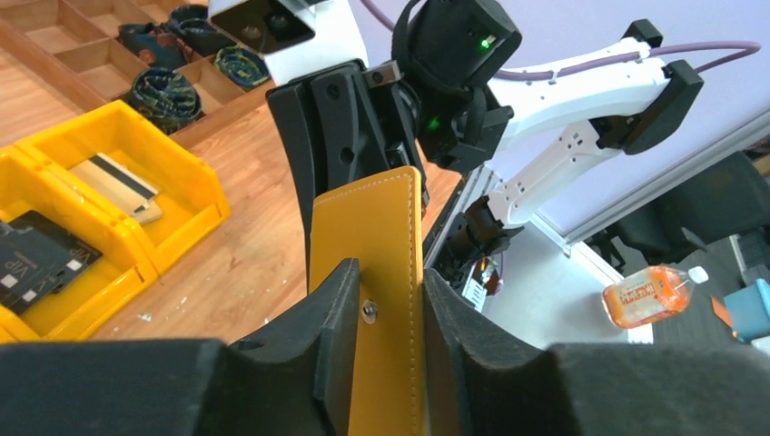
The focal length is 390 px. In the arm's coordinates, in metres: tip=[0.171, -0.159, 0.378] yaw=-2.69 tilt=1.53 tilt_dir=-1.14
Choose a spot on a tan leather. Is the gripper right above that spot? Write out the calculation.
Tan leather: at (367, 231)
Where the gripper would land: (390, 270)
Gap right in the image: about -0.012 m
Gap up in the image: about 0.012 m
Image right, in the arm's axes = (cos(yaw), sin(yaw)) = (cos(-2.69), sin(-2.69)) = (-0.900, -0.436)
Image up, in the arm's axes = (-sin(yaw), cos(yaw)) = (0.436, -0.900)
Move = gap right * image right + gap up * image up = -0.012 * (-0.900, -0.436) + 0.012 * (0.436, -0.900) = (0.016, -0.006) m
Target = tip + move = (0.171, -0.159) + (0.016, -0.006) = (0.187, -0.165) m
Distance to move = sqrt(0.016^2 + (-0.006)^2) = 0.017 m
Lined up (within 0.02 m)? 0.017 < 0.02, so yes
